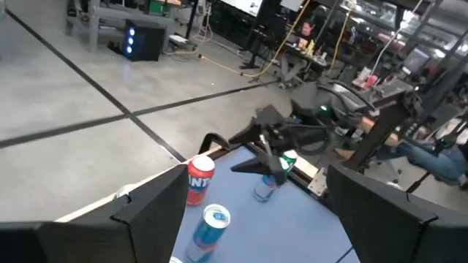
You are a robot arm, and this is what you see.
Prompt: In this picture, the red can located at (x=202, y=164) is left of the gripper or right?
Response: The red can located at (x=202, y=164) is positioned to the gripper's left.

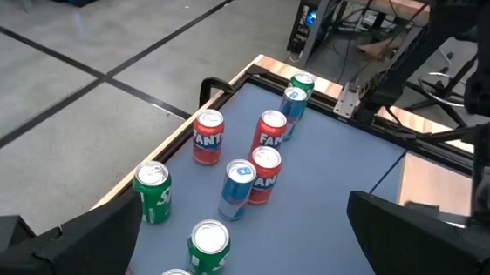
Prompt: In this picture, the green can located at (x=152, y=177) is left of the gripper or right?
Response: The green can located at (x=152, y=177) is positioned to the gripper's left.

